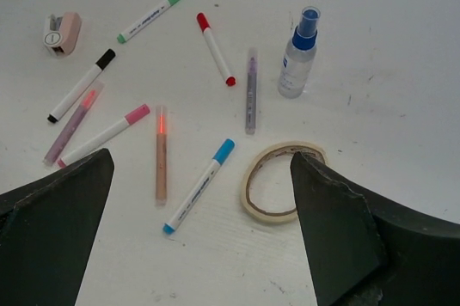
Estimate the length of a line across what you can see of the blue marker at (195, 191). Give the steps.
Physical span ~ 12.3 cm
Endpoints: (166, 233), (232, 141)
Span in the image = sqrt((232 - 166)**2 + (233 - 141)**2) = 113 px
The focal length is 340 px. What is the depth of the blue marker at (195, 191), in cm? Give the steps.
Depth = focal length * physical span / span in the image = 340 * 12.3 / 113 = 37.0 cm
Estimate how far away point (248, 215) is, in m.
0.358
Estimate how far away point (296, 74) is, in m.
0.368
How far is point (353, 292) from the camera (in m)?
0.085
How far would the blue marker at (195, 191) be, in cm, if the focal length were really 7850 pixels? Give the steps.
Depth = focal length * physical span / span in the image = 7850 * 12.3 / 113 = 854.5 cm
